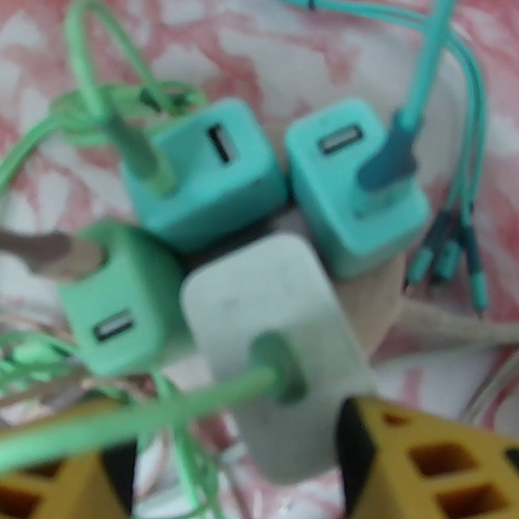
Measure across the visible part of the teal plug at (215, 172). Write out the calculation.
Real size: about 3.9 cm
Endpoints: (135, 210), (271, 147)
Size in pixels = sqrt((271 - 135)^2 + (210 - 147)^2) = 150 px
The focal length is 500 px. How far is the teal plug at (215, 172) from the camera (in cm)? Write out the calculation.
Distance = focal length * real size / size in pixels = 500 * 3.9 / 150 = 13.0 cm
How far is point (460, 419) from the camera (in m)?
0.157
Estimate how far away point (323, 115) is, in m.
0.127
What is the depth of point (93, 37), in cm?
24.5
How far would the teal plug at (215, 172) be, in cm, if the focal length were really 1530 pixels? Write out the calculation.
Distance = focal length * real size / size in pixels = 1530 * 3.9 / 150 = 39.8 cm
